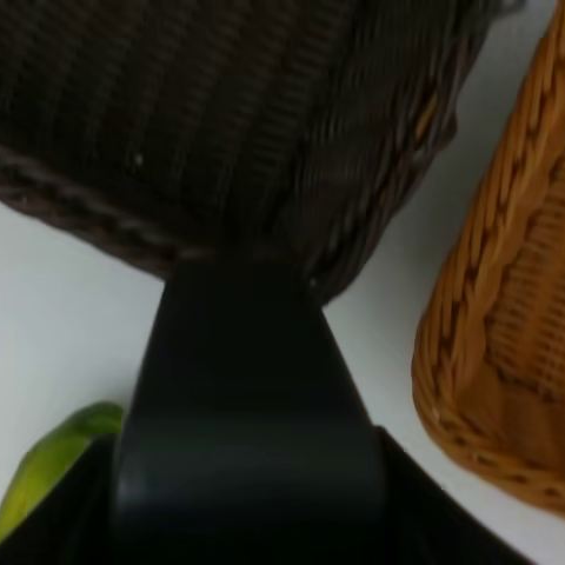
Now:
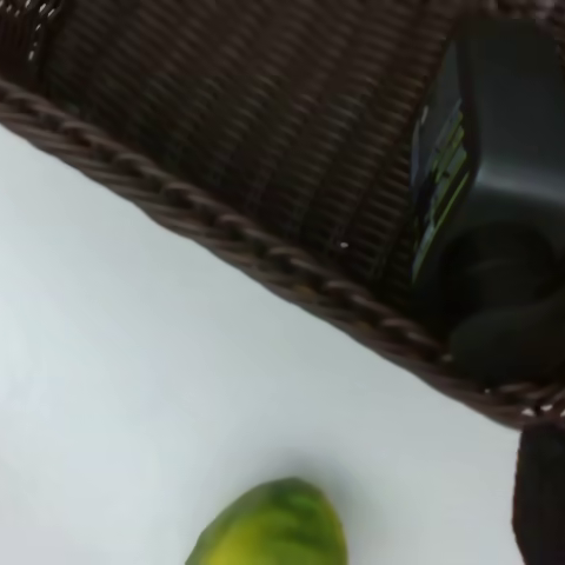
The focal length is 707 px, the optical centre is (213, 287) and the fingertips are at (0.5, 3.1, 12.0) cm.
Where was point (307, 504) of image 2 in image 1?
[106, 423]
